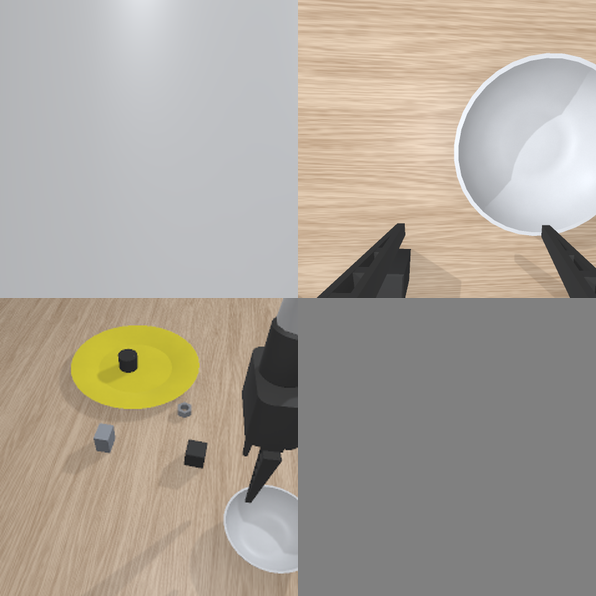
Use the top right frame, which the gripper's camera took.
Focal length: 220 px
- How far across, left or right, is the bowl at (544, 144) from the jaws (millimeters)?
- right by 60 millimeters
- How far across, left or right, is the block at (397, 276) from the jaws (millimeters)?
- left by 57 millimeters
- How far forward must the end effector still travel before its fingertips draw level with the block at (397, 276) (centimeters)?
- 2.8 centimeters
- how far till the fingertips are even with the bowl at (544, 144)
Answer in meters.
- 0.068 meters
